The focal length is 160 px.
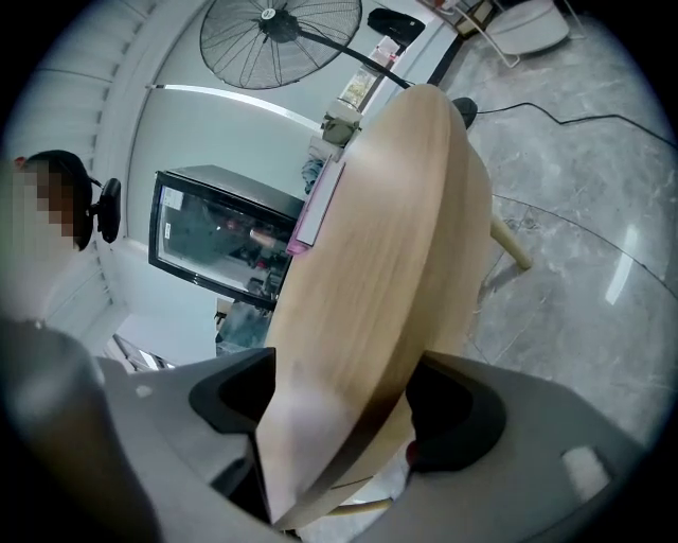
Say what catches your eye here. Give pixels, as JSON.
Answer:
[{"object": "darker panel", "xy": [450, 276]}]

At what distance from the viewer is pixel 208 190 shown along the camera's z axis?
40.1 cm

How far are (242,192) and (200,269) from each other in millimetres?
339

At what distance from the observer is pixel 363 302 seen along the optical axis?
6.9 cm

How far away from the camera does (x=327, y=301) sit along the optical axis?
4.25 inches

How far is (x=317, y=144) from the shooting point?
0.95 meters

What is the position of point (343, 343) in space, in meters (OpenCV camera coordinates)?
(0.002, 0.033, 0.073)

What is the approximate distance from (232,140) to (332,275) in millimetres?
1649

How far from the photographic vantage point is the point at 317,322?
0.11m

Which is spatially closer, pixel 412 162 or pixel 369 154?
pixel 412 162

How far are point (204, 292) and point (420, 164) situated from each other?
2.02 meters

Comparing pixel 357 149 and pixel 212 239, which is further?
pixel 212 239

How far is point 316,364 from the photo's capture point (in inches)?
3.57

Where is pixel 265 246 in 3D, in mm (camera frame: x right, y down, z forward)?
(-267, -98, 551)

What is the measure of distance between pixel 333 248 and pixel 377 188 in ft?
0.20

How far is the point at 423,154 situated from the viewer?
6.2 centimetres

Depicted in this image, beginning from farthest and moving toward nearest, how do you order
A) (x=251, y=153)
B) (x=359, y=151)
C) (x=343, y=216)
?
(x=251, y=153) → (x=359, y=151) → (x=343, y=216)

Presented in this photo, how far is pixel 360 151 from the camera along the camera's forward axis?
0.18m
